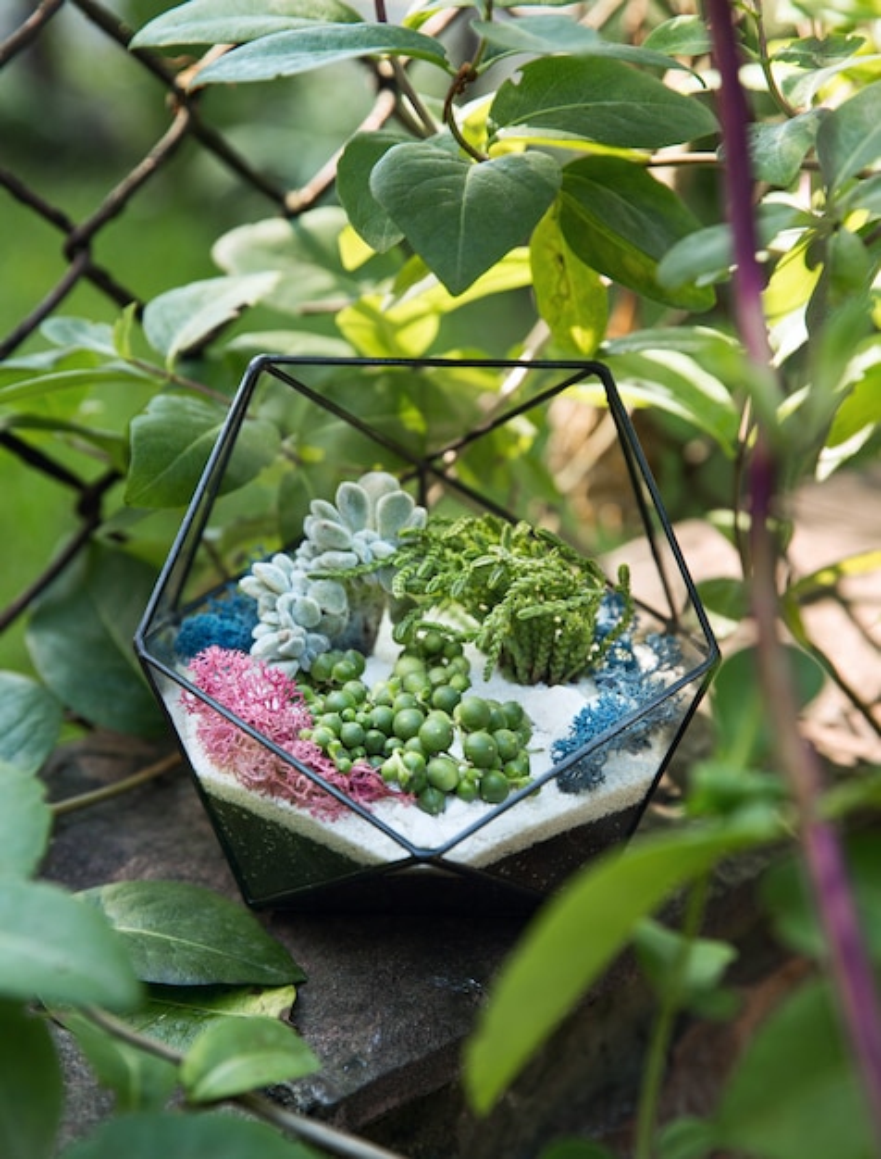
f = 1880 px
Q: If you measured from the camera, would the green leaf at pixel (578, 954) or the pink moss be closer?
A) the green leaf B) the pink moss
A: A)
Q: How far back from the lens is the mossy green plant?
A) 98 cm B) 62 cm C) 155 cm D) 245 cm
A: B)
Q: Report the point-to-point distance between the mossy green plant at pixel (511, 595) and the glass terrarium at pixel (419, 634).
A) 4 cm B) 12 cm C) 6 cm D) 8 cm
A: A)
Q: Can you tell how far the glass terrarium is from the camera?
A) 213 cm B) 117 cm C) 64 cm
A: C)
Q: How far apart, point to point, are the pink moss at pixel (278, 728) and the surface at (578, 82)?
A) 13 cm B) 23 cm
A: B)
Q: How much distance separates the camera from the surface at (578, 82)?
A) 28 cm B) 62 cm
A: B)
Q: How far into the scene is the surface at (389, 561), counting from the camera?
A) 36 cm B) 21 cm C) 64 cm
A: C)
